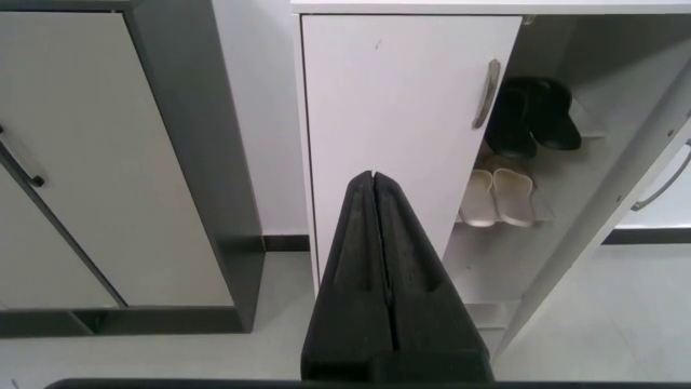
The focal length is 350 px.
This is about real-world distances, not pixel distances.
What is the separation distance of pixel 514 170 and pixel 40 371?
4.281 ft

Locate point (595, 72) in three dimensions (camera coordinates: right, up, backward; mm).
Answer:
(479, 242, -666)

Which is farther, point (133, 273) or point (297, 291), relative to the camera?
point (297, 291)

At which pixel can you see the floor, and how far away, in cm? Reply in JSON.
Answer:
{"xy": [615, 319], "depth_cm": 106.0}

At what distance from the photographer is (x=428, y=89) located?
0.499 m

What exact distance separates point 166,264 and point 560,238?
2.794ft

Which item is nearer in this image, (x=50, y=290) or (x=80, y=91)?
(x=80, y=91)

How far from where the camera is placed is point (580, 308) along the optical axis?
107.8cm

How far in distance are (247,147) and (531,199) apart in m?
0.704

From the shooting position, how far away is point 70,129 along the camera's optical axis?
0.520 metres

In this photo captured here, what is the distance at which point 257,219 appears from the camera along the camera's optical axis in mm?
1078

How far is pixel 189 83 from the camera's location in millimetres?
587

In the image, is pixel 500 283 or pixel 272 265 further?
pixel 272 265

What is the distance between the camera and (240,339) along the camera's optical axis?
38.56 inches

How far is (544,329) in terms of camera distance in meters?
1.026

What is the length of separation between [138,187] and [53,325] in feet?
2.130

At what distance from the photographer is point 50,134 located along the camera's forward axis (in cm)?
52.6

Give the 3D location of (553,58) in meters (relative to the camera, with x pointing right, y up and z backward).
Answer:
(0.452, 0.305, -0.757)
